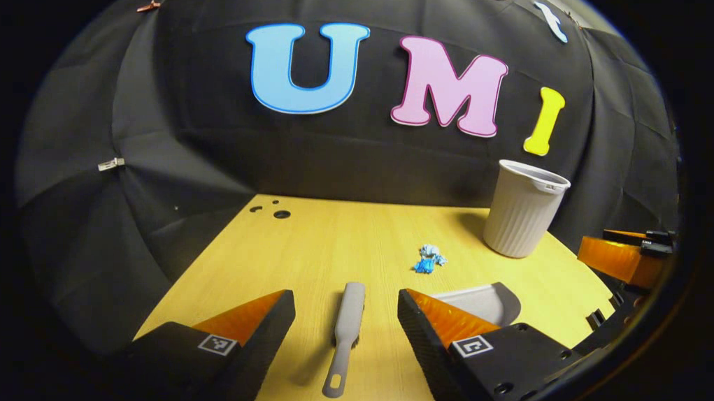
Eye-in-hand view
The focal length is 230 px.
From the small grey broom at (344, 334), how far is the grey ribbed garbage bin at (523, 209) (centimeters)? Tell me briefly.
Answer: My estimate is 54.0 cm.
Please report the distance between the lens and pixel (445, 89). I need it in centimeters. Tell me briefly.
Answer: 53.5 cm or so.
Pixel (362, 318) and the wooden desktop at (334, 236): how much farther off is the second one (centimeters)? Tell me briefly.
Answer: Something like 24.8 cm.
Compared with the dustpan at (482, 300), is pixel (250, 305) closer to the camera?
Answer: Yep.
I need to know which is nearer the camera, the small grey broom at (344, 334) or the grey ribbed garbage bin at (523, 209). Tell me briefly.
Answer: The small grey broom, by the look of it.
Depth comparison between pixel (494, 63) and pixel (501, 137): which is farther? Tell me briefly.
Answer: Pixel (501, 137) sits farther back.
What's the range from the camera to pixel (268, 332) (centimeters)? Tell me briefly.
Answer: The camera is 9.7 cm from pixel (268, 332).
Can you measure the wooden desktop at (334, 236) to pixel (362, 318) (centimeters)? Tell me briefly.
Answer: 29.3 cm or so.
